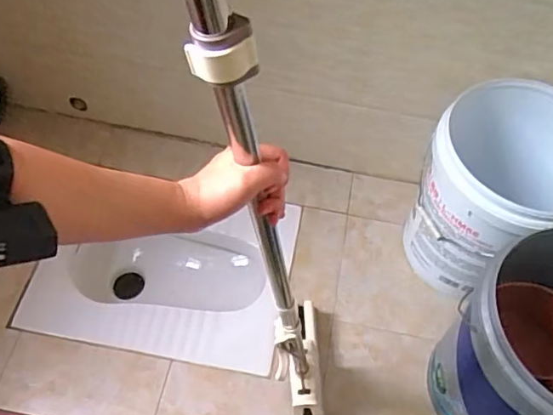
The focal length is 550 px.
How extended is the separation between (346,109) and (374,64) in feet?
0.390

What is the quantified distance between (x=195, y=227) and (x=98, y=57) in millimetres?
852

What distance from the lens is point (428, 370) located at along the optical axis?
1034 millimetres

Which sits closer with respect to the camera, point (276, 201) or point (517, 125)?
point (276, 201)

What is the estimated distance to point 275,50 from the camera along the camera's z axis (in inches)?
41.66

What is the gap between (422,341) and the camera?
1088 millimetres

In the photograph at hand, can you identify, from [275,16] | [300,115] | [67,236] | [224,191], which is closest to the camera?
[67,236]

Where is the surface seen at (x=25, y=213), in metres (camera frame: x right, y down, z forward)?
(-0.148, 0.003, 0.329)

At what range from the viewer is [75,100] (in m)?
1.275

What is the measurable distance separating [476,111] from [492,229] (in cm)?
24.5

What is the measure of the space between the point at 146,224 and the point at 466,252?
745 millimetres

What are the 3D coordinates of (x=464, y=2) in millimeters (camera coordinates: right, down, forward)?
(311, -339, 920)

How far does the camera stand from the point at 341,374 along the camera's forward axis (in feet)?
3.450

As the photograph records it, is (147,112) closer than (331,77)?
No

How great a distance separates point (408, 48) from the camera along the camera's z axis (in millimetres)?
1014

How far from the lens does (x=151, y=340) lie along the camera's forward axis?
1.059 meters

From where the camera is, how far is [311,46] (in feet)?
3.386

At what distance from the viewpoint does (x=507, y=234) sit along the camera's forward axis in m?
0.903

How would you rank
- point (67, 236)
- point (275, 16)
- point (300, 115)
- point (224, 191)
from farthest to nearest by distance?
1. point (300, 115)
2. point (275, 16)
3. point (224, 191)
4. point (67, 236)

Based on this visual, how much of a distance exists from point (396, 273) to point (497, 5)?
0.545 meters

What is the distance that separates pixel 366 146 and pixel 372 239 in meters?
0.204

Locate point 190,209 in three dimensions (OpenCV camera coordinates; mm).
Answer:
(-66, 2, 432)

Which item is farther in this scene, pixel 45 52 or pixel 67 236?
pixel 45 52
